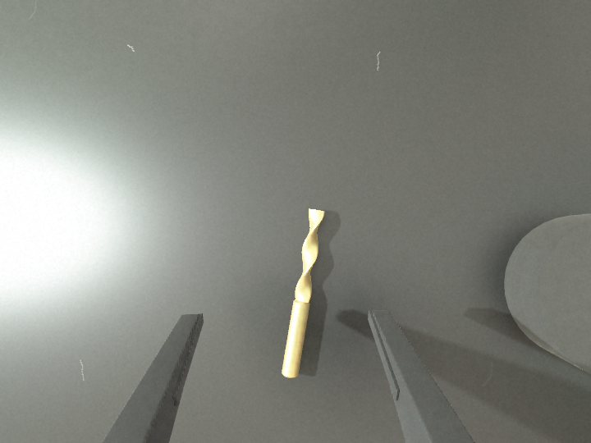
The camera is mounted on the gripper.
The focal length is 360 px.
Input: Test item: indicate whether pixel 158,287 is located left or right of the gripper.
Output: left
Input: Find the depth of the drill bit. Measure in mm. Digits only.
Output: 167
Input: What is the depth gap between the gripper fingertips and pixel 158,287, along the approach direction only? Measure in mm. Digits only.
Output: 43
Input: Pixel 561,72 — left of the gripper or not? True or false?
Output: False.
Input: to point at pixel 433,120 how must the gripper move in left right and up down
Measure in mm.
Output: 70 right / 64 up
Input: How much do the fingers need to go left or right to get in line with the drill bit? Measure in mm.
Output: 8 right
